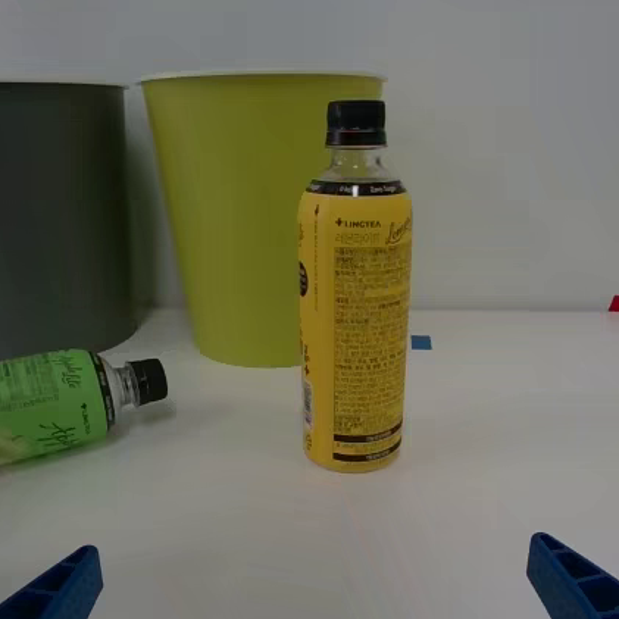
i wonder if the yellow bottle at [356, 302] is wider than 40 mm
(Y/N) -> Y
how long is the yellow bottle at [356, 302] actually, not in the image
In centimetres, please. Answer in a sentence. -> The estimate for the length of the yellow bottle at [356, 302] is 20.7 cm.
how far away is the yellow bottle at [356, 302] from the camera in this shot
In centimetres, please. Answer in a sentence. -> The depth of the yellow bottle at [356, 302] is 30.7 cm.
